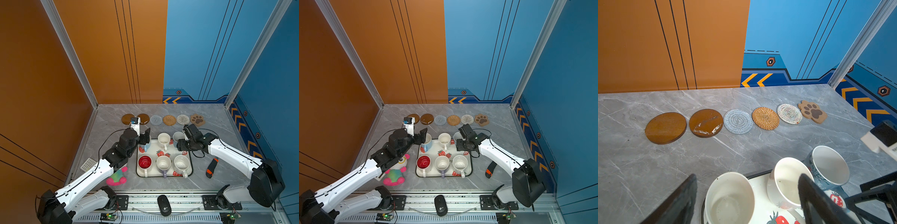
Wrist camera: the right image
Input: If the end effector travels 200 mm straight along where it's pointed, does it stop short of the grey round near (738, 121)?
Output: Yes.
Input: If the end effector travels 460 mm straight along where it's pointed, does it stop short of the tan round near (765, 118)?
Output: No.
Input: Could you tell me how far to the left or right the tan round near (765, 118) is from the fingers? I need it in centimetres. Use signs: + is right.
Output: 7.1
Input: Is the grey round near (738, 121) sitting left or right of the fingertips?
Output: left
